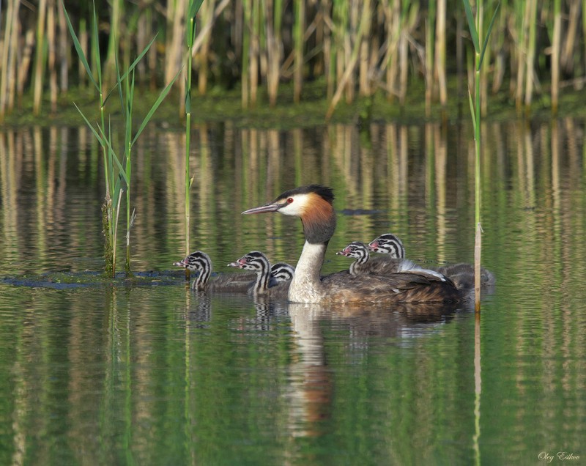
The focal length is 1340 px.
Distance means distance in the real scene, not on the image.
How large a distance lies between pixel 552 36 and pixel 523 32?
128 inches

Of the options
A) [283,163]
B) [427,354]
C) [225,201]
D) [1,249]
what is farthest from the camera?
[283,163]

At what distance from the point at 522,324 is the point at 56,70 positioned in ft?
51.6

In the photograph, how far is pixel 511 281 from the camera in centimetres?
997

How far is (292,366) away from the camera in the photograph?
7.29 meters

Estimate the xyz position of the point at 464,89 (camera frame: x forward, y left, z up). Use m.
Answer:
(24.75, -3.18, 2.66)

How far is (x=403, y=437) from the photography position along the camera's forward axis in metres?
5.93

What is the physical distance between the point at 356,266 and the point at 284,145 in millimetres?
9755

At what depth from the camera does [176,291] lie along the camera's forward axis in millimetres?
10039

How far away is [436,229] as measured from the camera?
1256cm

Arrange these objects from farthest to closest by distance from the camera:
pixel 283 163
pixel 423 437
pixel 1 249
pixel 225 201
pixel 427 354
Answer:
pixel 283 163 > pixel 225 201 > pixel 1 249 > pixel 427 354 > pixel 423 437

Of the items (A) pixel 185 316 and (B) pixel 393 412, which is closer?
(B) pixel 393 412

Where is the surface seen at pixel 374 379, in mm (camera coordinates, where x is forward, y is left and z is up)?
(6973, -426, -762)

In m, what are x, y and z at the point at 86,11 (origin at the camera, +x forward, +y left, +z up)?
(24.06, 3.72, 3.99)

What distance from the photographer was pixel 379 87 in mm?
23938

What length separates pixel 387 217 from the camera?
43.9 feet

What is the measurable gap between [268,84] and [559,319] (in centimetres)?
1479

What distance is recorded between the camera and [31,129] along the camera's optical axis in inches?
872

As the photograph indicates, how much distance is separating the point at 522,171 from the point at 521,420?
36.8ft

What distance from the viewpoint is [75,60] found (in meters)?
27.8

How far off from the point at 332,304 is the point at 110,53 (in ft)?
43.8

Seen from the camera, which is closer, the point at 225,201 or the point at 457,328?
the point at 457,328

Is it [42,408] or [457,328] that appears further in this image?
[457,328]
